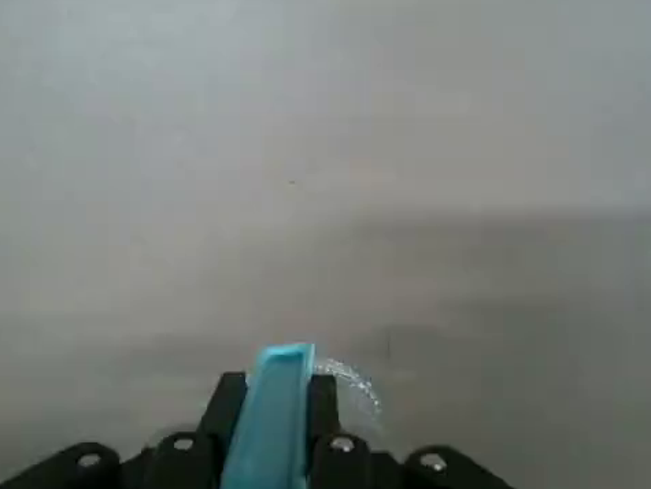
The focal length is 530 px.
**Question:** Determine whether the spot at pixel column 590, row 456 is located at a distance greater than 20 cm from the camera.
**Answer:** Yes

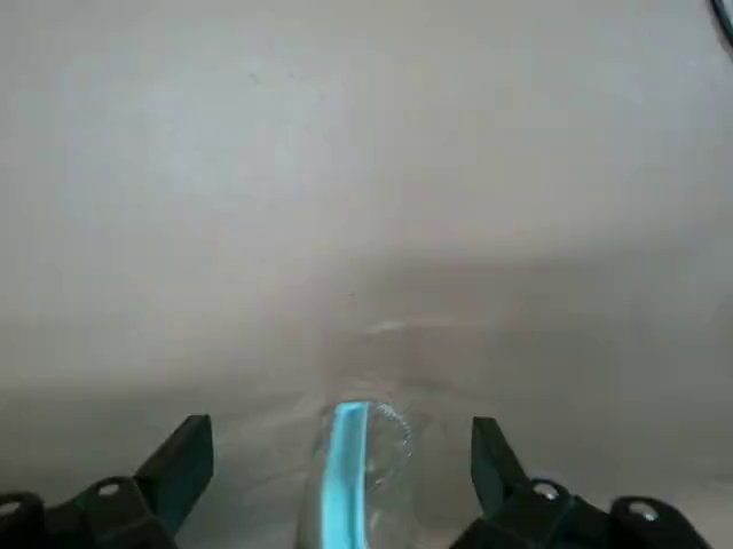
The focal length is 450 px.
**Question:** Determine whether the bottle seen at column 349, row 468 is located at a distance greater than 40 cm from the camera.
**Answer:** No

